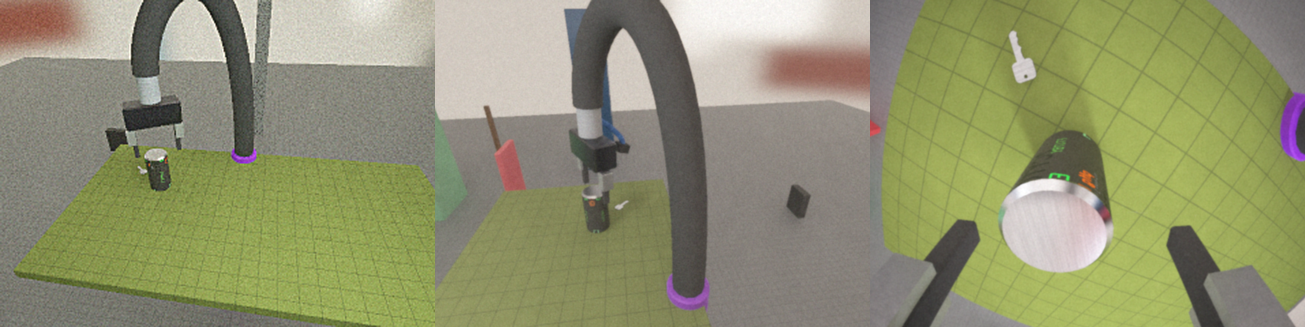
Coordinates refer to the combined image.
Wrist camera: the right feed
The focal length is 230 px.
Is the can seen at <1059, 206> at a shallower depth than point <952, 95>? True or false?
true
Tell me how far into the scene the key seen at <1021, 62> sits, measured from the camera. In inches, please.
7.6
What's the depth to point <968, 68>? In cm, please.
19.6
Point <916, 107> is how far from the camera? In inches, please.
8.2
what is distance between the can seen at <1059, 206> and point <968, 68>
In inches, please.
7.2
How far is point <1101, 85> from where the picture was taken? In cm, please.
20.5
